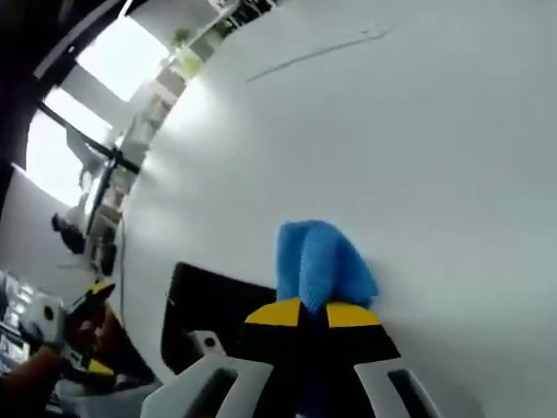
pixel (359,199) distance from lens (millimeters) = 191
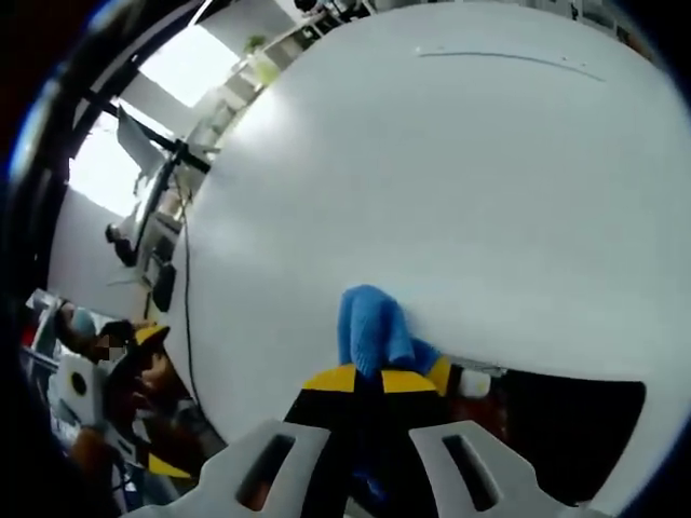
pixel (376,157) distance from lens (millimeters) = 191
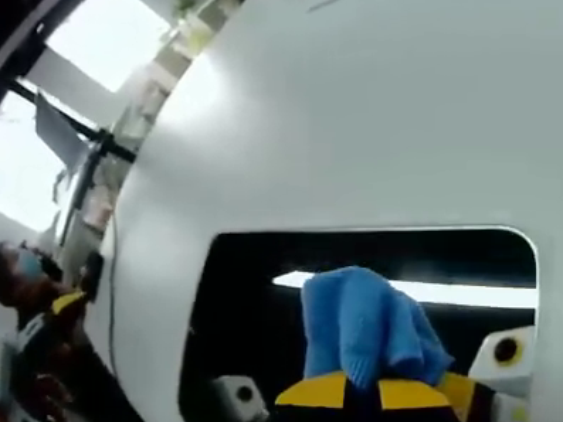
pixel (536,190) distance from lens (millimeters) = 103
